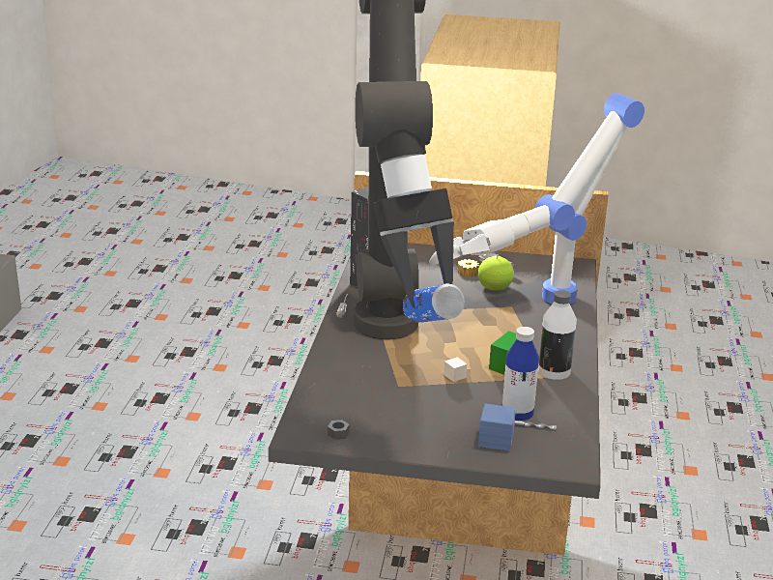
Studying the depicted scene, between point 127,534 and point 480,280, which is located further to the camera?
point 127,534

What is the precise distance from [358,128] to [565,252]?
70.9cm

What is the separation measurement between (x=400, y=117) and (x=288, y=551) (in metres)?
1.555

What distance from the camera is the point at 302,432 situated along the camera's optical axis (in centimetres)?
198.3

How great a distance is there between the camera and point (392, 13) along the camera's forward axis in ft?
6.415

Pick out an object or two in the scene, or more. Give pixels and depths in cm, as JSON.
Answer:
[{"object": "bottle", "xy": [521, 374], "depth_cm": 199.3}, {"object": "gear", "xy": [468, 268], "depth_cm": 252.5}]

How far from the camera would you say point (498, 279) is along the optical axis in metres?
2.440

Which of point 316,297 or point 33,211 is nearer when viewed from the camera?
point 316,297

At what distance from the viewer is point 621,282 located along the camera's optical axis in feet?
14.608

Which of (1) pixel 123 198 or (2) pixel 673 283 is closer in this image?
(2) pixel 673 283

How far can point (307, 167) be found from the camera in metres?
5.112

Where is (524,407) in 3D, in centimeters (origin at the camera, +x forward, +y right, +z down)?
(202.3, 23.7, 20.2)

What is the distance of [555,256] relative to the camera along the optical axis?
2.400m

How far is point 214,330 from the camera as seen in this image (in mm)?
4030

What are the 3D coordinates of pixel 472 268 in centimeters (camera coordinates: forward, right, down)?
(252.6, 18.6, -4.7)

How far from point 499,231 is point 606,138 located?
0.303m

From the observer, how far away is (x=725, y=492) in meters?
3.279

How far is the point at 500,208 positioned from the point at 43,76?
3.284 metres
